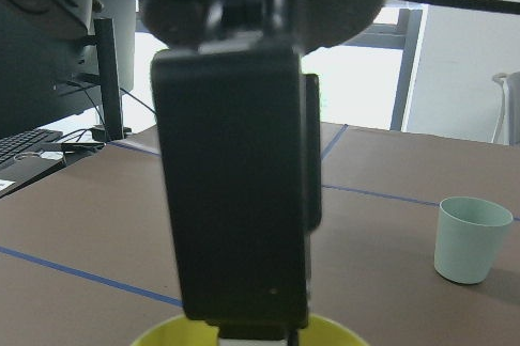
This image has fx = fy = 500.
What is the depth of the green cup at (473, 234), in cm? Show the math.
Actual span ≈ 10.1 cm
Opposite edges: (467, 283), (478, 199)
Span in the image = √((478 − 467)² + (283 − 199)²) = 85 px
Depth = focal length × actual span ÷ span in the image = 500 × 10.1 ÷ 85 = 59.4 cm
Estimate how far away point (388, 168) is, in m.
0.919
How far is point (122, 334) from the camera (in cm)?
48.8
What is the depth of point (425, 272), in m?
0.600
